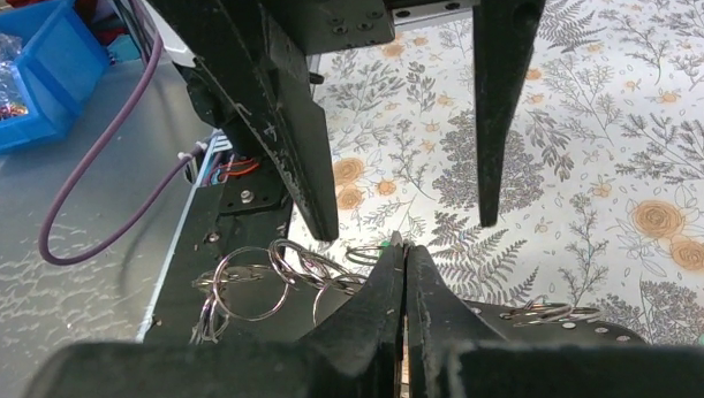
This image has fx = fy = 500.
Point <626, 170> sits 0.429m from the camera.
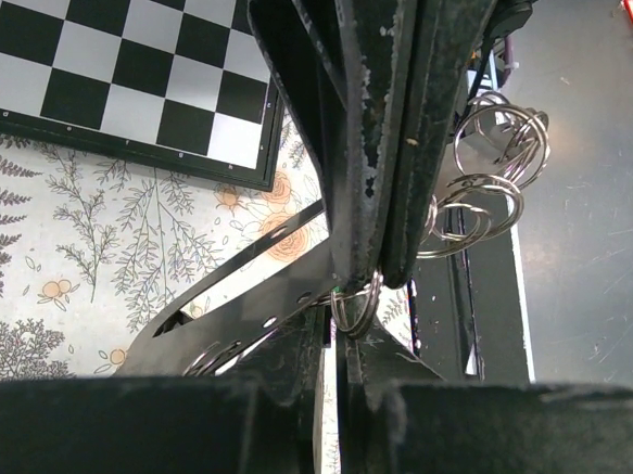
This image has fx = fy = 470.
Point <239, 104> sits 0.359m from the camera.
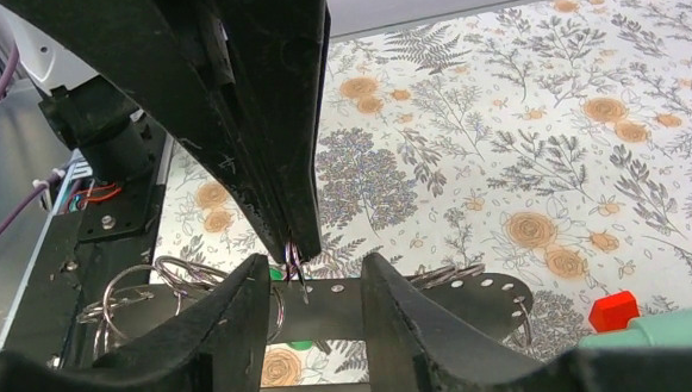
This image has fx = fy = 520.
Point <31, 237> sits 0.516m from the camera.
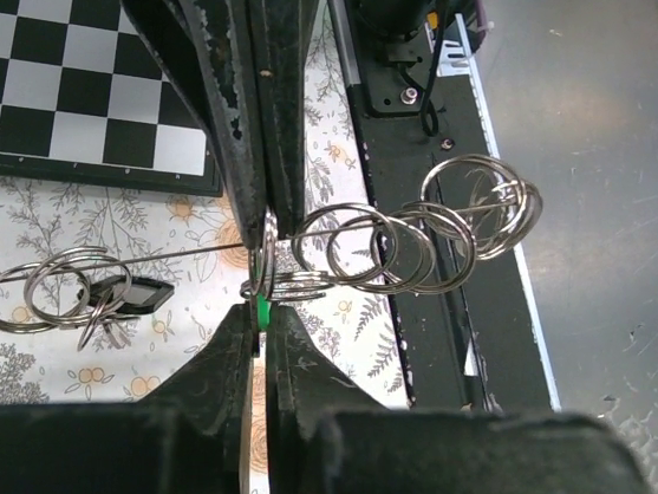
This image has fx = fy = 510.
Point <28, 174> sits 0.331m from the camera.
